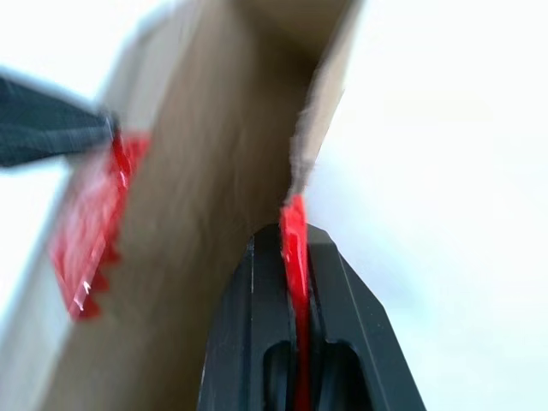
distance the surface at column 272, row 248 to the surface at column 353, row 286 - 2cm
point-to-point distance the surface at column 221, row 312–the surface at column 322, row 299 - 2cm
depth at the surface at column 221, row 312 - 6cm
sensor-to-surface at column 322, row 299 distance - 6cm
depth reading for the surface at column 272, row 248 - 7cm
